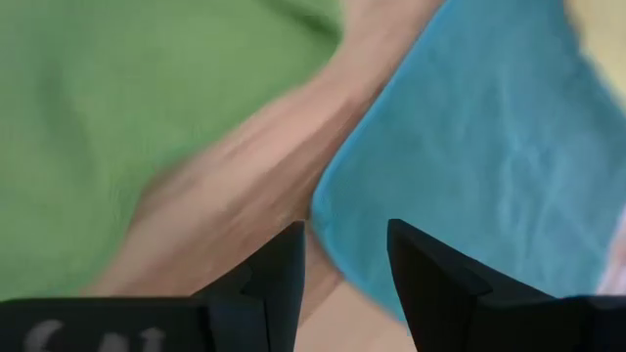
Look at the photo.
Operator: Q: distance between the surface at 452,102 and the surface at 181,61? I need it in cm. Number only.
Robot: 17.6
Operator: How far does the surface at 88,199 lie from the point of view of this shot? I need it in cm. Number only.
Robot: 13.0
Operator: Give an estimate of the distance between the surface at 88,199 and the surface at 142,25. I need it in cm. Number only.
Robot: 7.9
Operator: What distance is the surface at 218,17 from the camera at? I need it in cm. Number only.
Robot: 14.9
